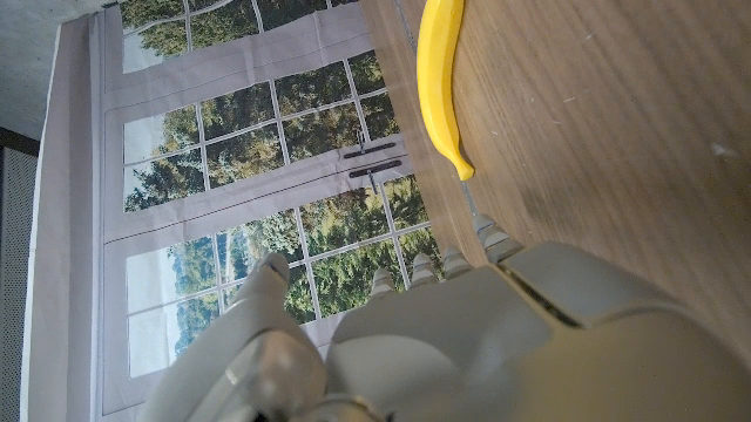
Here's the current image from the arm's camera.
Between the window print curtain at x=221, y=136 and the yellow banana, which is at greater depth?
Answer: window print curtain
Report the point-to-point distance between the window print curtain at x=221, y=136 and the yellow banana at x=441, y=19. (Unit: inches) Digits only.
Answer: 24.0
